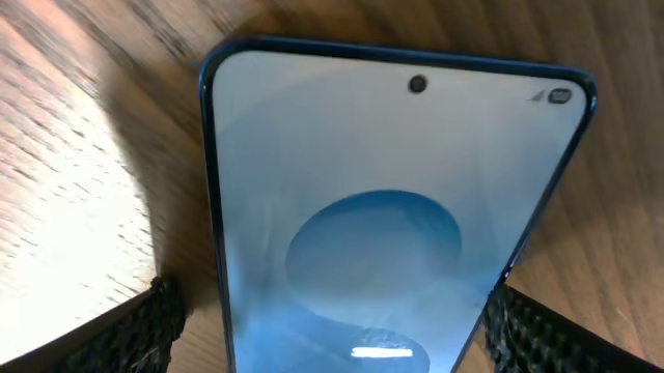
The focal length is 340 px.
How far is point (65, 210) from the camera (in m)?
0.08
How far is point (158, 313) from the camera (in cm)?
8.9
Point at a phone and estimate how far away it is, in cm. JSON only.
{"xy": [388, 150], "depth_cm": 7.5}
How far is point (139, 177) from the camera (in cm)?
7.7
